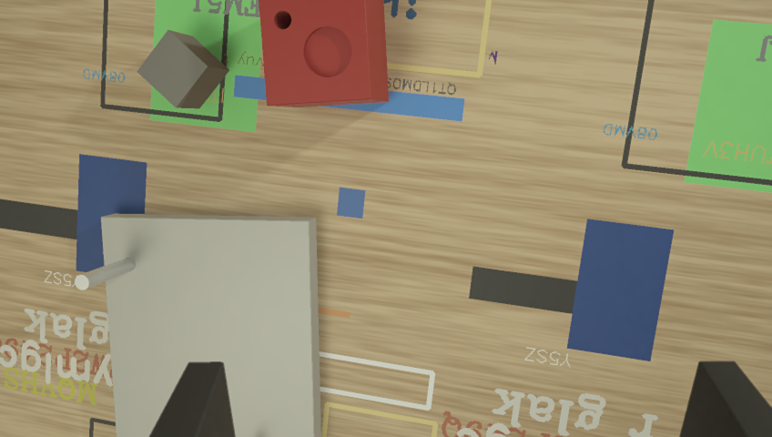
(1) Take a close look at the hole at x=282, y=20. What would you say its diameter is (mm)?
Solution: 10 millimeters.
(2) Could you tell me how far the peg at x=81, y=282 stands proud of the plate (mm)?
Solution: 53 millimeters.
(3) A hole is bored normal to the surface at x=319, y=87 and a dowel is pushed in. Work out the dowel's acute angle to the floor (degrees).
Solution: 90 deg.
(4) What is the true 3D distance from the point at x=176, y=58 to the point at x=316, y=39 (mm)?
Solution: 99 millimeters.
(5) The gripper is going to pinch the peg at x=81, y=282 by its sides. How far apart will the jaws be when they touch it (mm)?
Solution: 10 millimeters.
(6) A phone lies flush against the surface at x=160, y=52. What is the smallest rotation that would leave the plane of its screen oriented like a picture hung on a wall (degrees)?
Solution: 90 deg.
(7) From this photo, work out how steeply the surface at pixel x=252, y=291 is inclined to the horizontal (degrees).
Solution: 0 deg.
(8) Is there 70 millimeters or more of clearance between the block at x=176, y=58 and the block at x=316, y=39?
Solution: No.
